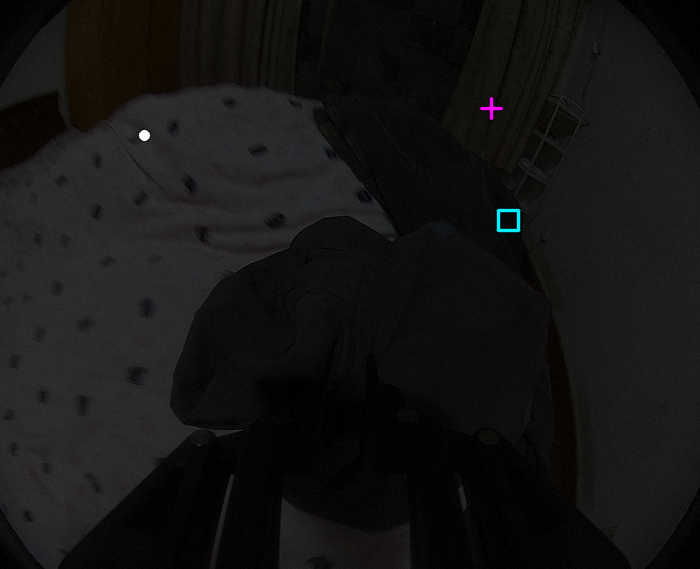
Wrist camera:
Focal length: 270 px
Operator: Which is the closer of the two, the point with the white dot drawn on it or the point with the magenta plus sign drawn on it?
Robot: point with the white dot drawn on it
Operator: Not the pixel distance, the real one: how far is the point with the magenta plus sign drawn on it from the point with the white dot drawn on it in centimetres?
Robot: 155.6
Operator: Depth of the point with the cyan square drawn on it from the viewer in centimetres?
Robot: 36.3
